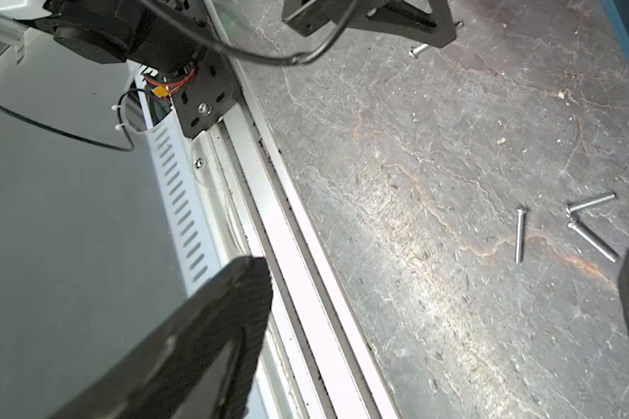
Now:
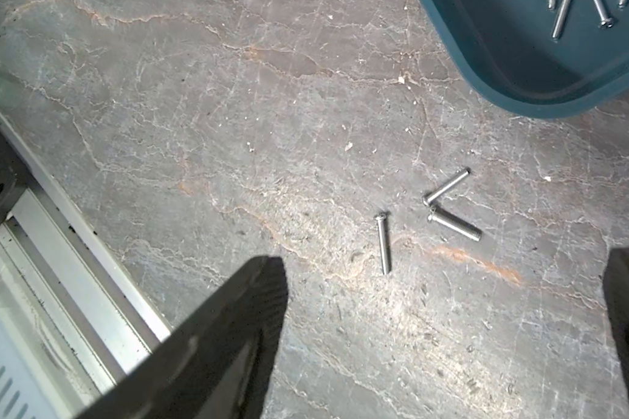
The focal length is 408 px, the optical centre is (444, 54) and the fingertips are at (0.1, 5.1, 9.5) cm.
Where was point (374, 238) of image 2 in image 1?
[511, 228]
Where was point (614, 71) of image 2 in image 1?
out of view
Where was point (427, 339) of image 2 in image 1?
[546, 336]
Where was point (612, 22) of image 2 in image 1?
out of view
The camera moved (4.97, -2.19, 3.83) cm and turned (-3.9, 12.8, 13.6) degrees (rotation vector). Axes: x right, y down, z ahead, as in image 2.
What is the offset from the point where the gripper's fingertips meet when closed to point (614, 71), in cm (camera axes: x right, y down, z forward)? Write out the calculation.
Same point in image 1: out of view, so can't triangulate
Depth by eye ~ 24.5 cm
Right of the camera = (x - centre x) * depth / focal length = (614 - 444) * 24.5 / 408 = 10.2 cm
Down from the camera = (y - centre y) * depth / focal length = (71 - 54) * 24.5 / 408 = 1.0 cm
From the fingertips = (right, down, depth) - fingertips = (10.2, 1.0, 24.5) - (0.1, 5.1, 9.5) = (10.1, -4.1, 15.0) cm
Between the fingers? no
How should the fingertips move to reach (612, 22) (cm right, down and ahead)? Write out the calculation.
Same point in image 1: out of view, so can't triangulate
Depth by eye ~ 25.3 cm
Right of the camera = (x - centre x) * depth / focal length = (612 - 444) * 25.3 / 408 = 10.4 cm
Down from the camera = (y - centre y) * depth / focal length = (22 - 54) * 25.3 / 408 = -2.0 cm
From the fingertips = (right, down, depth) - fingertips = (10.4, -2.0, 25.3) - (0.1, 5.1, 9.5) = (10.3, -7.1, 15.8) cm
Between the fingers? no
